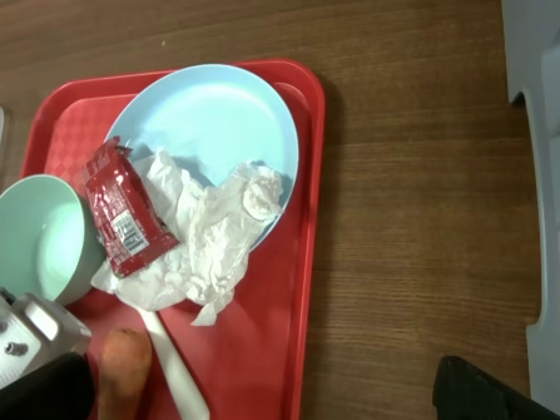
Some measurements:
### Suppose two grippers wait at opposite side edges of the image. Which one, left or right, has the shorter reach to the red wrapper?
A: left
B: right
A

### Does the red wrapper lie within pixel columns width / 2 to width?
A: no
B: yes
A

